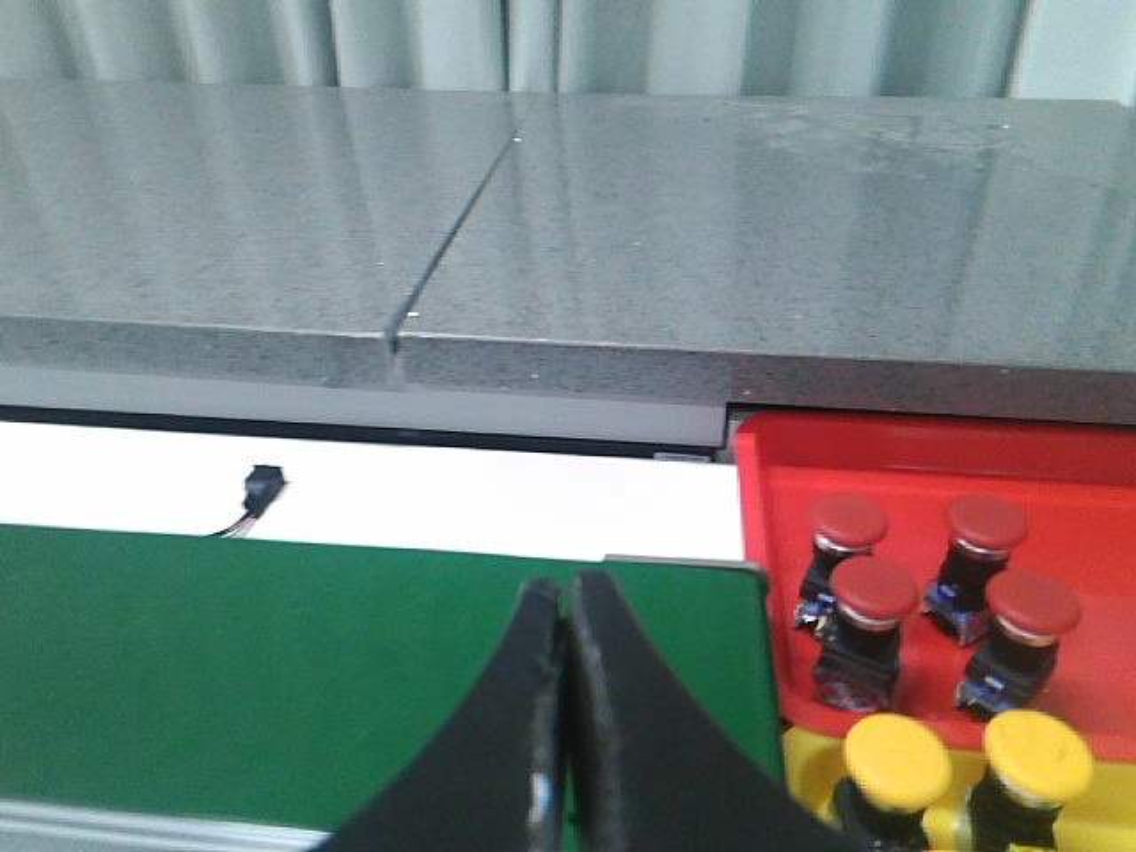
Treating the image as a 2D array with row 0 at the bottom, is the red button at pixel [1035, 602] in a lower-numbered row than the yellow button at pixel [897, 762]? Answer in JSON.
Answer: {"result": "no"}
Which way should the red button at pixel [1035, 602] be pushed to move it toward the nearest side edge of the photo, left or right? Answer in JSON.
Answer: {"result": "right"}
